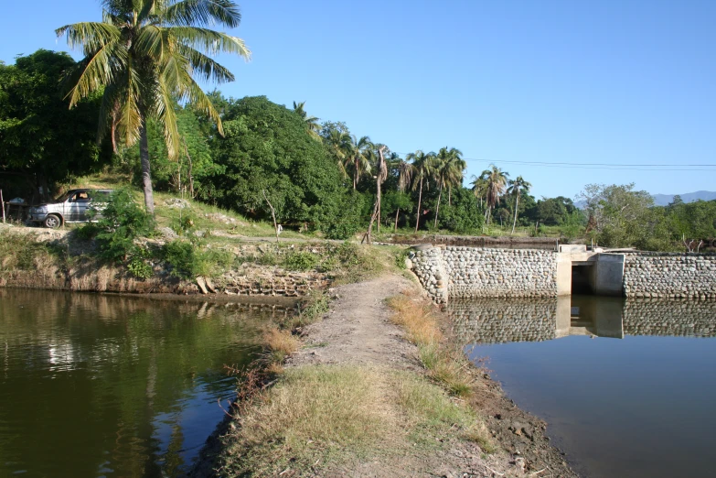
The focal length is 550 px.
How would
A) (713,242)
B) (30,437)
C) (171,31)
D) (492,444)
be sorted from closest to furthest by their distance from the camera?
(492,444) → (30,437) → (171,31) → (713,242)

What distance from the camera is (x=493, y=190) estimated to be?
65.1 m

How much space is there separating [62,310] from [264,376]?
11750 mm

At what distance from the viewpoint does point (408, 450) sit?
586 cm

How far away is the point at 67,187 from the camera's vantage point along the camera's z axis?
30.8 metres

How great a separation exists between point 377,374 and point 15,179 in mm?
27616

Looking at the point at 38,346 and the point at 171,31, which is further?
the point at 171,31

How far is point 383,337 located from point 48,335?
358 inches

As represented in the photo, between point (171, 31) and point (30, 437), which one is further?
point (171, 31)

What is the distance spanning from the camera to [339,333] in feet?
37.7

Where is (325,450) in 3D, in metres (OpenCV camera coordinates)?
(-0.33, 2.20, 5.70)

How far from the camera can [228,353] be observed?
511 inches

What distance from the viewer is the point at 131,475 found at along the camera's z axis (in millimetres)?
7027

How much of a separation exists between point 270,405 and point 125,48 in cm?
1931

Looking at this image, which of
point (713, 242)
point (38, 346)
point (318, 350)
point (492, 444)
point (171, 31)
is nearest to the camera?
point (492, 444)

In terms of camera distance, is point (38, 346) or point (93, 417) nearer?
point (93, 417)

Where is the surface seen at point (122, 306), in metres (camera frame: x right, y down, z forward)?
(-8.23, 2.35, 19.11)

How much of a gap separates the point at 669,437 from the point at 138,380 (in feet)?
32.1

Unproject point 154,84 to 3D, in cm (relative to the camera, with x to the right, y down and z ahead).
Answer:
(-818, -618, 2189)

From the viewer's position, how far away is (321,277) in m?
21.9

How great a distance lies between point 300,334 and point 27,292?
1479 cm

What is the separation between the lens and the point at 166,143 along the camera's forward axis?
21766 mm

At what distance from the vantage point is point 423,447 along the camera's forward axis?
6.01 metres
